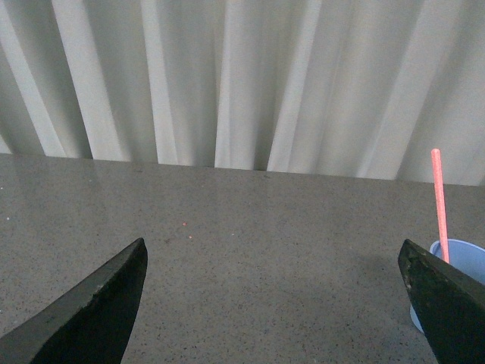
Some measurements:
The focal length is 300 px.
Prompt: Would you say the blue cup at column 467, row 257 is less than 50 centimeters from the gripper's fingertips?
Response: yes

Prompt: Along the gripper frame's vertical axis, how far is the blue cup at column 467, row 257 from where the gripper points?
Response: down: 17.6 centimeters

